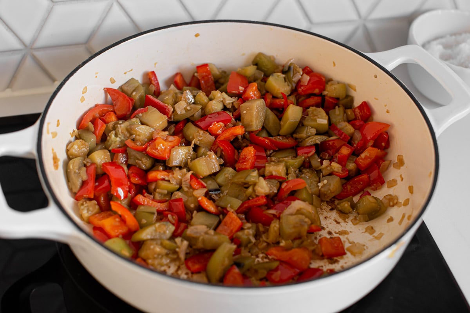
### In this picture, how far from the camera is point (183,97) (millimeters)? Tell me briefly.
524 mm or so.

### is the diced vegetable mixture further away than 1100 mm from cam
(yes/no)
No

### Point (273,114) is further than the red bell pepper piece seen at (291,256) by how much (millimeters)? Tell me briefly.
Roughly 88 mm.

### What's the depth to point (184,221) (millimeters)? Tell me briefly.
465 mm.

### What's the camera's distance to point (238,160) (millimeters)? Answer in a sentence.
It's roughly 504 mm from the lens.

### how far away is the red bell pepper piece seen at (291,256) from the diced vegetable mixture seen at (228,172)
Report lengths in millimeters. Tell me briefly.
Around 87 mm.

